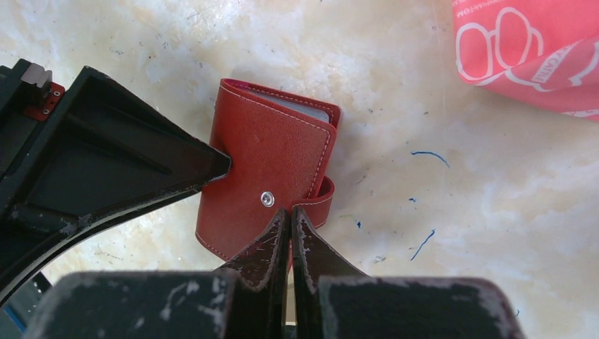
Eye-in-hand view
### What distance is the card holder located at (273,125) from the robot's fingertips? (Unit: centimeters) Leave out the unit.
4.6

